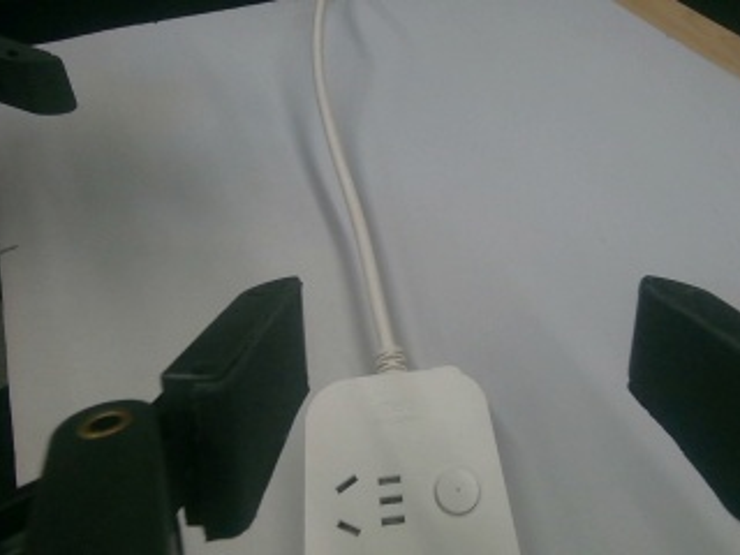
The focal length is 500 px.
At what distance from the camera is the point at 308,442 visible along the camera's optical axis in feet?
0.591

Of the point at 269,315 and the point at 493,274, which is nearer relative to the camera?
the point at 269,315

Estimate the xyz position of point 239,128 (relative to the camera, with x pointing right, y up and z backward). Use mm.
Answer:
(-85, 98, -340)

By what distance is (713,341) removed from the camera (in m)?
0.073

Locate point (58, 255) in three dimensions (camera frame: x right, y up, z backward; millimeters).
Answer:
(-161, 12, -276)

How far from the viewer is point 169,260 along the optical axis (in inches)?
10.73

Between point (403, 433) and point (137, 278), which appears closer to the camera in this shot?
point (403, 433)

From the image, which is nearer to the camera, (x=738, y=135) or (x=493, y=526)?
(x=493, y=526)

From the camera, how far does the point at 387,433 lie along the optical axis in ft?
0.591

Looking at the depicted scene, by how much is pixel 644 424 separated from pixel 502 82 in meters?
0.268

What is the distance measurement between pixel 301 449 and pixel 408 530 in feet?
0.208

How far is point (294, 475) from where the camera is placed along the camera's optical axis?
203 millimetres

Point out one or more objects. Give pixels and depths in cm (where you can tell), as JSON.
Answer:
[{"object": "cable", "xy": [354, 209]}, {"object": "power strip", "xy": [412, 475], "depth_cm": 17.1}]

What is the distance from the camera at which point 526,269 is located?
0.263m

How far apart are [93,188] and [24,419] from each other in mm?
140

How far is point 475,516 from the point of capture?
162mm

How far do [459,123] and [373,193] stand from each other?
9.0 cm

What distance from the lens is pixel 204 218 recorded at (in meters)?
0.291
